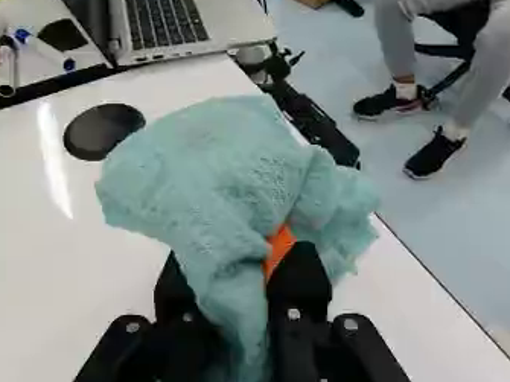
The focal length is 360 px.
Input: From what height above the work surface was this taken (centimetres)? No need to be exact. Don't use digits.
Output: twenty-eight centimetres
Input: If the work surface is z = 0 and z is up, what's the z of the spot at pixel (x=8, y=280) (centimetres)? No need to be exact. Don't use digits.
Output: zero centimetres
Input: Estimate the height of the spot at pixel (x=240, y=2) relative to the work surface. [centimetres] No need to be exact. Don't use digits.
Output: two centimetres
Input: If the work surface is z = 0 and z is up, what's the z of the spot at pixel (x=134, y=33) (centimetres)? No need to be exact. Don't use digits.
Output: two centimetres
